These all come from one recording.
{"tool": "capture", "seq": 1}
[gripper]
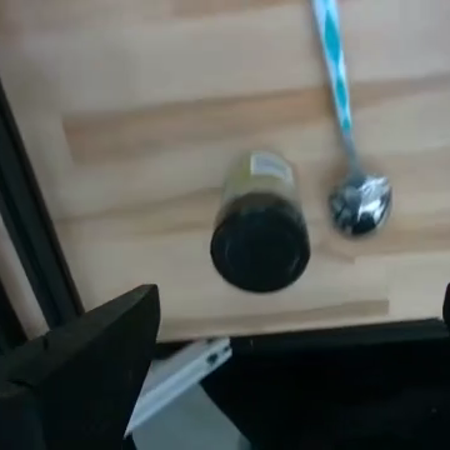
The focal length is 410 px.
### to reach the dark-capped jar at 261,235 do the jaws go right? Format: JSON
{"estimate": false}

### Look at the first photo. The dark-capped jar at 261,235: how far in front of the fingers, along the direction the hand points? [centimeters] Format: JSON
{"estimate_cm": 6.9}

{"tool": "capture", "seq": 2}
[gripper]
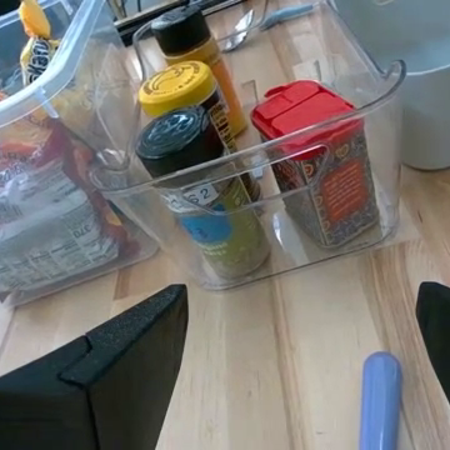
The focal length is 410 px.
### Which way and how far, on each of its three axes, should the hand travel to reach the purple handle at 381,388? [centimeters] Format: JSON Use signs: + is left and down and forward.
{"left_cm": -4.6, "down_cm": 8.5, "forward_cm": 6.2}

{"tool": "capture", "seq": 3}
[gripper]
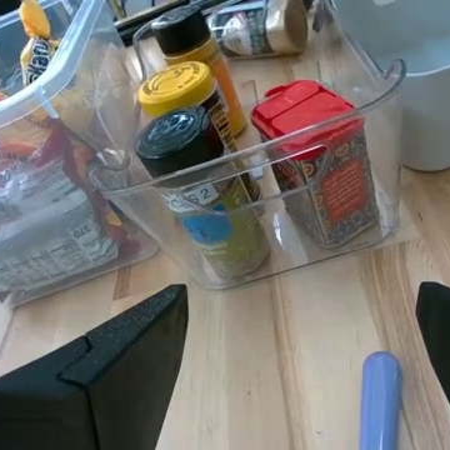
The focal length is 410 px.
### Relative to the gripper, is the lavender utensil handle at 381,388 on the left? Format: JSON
{"estimate": false}

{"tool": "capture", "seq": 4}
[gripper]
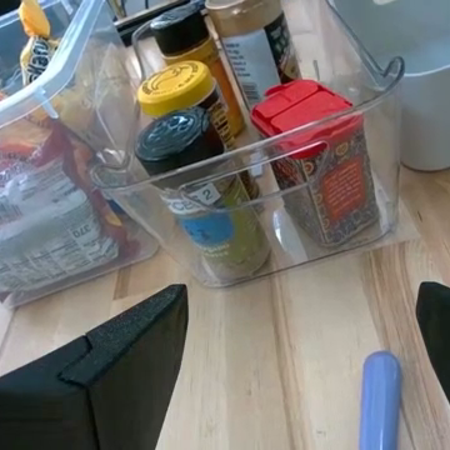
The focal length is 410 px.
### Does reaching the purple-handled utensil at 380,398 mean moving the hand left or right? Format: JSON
{"estimate": "right"}

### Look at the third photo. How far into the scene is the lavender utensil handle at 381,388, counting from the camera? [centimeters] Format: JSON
{"estimate_cm": 18.9}

